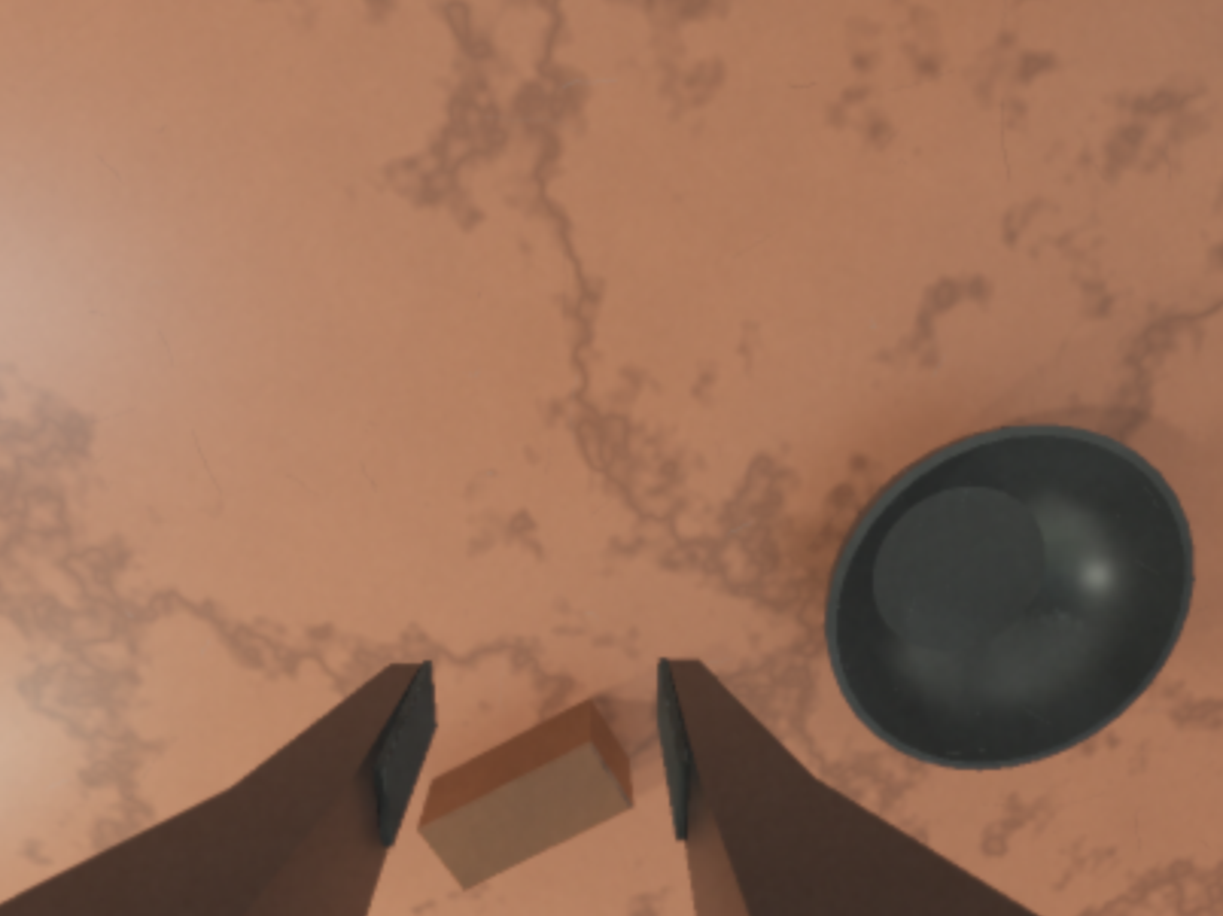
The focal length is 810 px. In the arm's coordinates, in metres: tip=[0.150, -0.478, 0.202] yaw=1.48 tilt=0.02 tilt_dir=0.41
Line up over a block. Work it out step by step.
Block: pixel (527, 795)
Spot straight below the gripper: (560, 533)
Offset right in the image ≈ -0.012 m
Offset up in the image ≈ -0.079 m
Image right, in the arm's axes = (cos(yaw), sin(yaw)) = (cos(1.48), sin(1.48)) = (0.091, 0.996)
Image up, in the arm's axes = (-sin(yaw), cos(yaw)) = (-0.996, 0.091)
Move = offset right × image right + offset up × image up = -0.012 × (0.091, 0.996) + (-0.079) × (-0.996, 0.091) = (0.078, -0.019) m
Goal = tip + move = (0.150, -0.478) + (0.078, -0.019) = (0.228, -0.497) m
Distance to move = √(0.078² + (-0.019)²) = 0.080 m
Lined up before moving (within 0.02 m)? 0.080 ≥ 0.02, so no
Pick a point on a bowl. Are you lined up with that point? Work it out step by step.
Bowl: pixel (1008, 594)
Spot straight below the gripper: (560, 533)
Offset right in the image ≈ 0.154 m
Offset up in the image ≈ -0.023 m
Image right, in the arm's axes = (cos(yaw), sin(yaw)) = (cos(1.48), sin(1.48)) = (0.091, 0.996)
Image up, in the arm's axes = (-sin(yaw), cos(yaw)) = (-0.996, 0.091)
Move = offset right × image right + offset up × image up = 0.154 × (0.091, 0.996) + (-0.023) × (-0.996, 0.091) = (0.037, 0.151) m
Goal = tip + move = (0.150, -0.478) + (0.037, 0.151) = (0.187, -0.327) m
Distance to move = √(0.037² + 0.151²) = 0.155 m
Lined up (within 0.02 m)? 0.155 ≥ 0.02, so no
